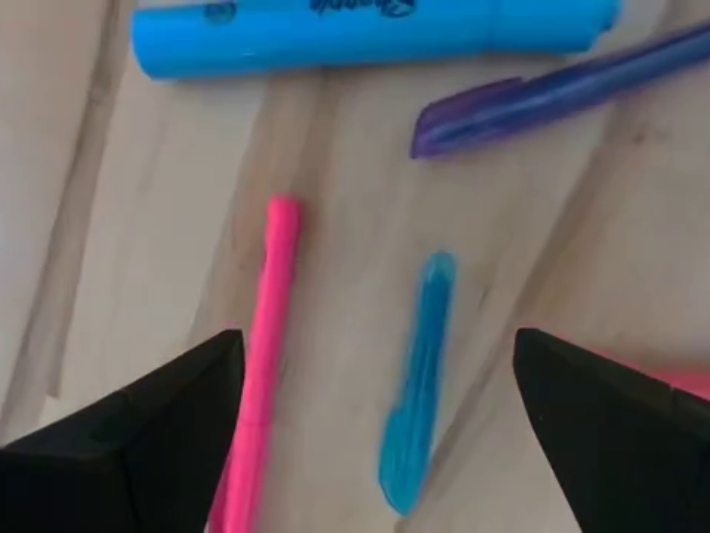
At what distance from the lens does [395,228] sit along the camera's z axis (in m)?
0.14

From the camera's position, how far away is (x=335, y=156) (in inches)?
5.58

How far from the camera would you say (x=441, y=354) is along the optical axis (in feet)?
0.50

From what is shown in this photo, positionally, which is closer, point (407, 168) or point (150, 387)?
point (150, 387)

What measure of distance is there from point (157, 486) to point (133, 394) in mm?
14

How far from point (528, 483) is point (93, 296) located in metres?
0.16

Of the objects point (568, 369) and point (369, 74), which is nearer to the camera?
point (568, 369)

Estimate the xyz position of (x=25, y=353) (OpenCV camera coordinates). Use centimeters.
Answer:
(-12.1, 3.2, 17.1)

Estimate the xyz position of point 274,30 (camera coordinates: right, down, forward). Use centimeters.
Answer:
(-2.1, -6.0, 12.1)

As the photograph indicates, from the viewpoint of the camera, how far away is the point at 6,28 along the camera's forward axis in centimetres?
14.2

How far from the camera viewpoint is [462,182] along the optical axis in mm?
140

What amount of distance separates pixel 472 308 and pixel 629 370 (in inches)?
2.61

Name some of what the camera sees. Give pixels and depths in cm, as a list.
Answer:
- short blue marker (414,387): 15.6 cm
- thin pink marker (258,369): 15.4 cm
- purple marker (587,82): 12.7 cm
- thick blue marker (367,34): 12.0 cm

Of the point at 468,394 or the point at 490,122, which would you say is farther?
the point at 468,394

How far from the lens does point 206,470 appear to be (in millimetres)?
83

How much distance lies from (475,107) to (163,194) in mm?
98

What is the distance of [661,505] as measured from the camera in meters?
0.07

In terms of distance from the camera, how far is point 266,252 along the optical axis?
0.14 metres
